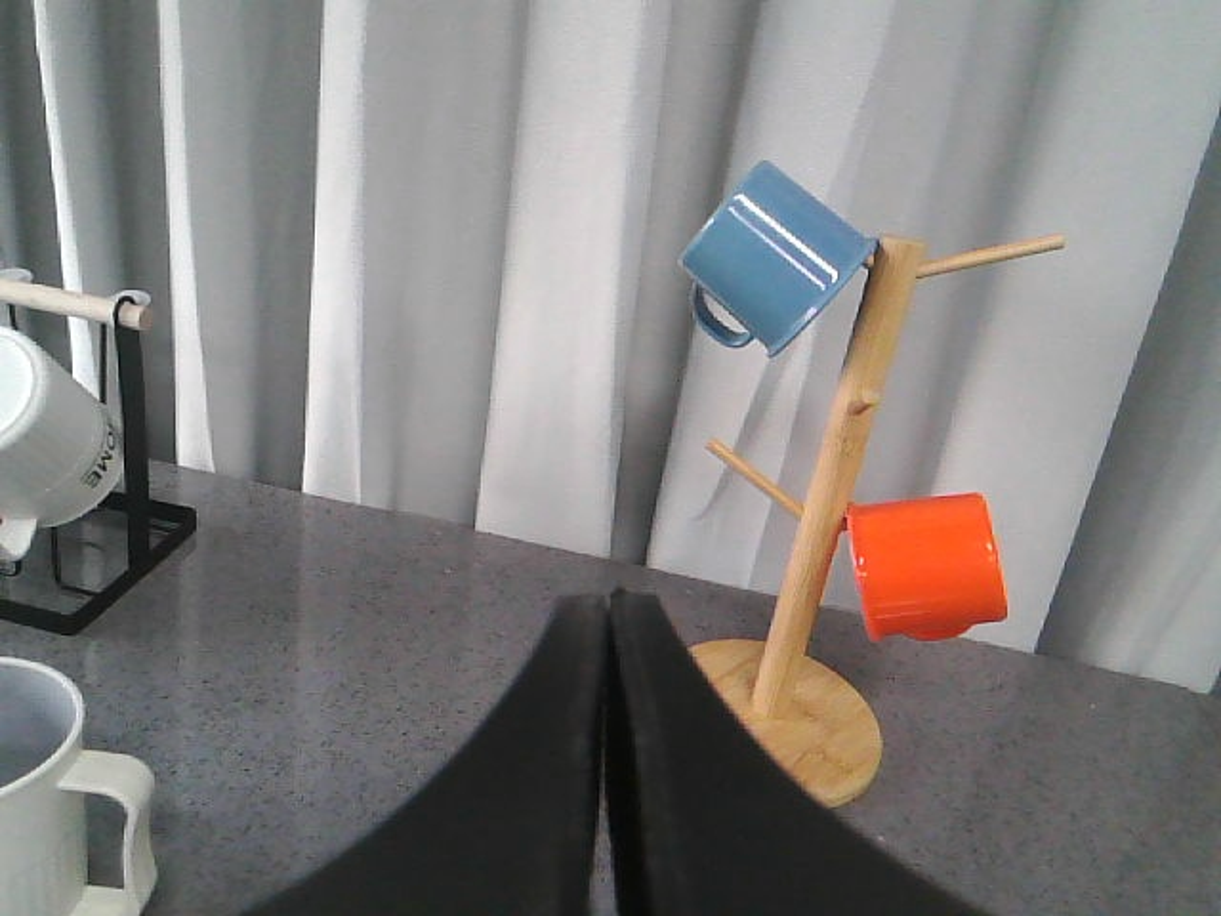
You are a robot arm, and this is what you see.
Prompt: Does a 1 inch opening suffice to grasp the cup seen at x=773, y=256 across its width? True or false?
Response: false

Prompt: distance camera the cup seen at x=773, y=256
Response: about 43.0 centimetres

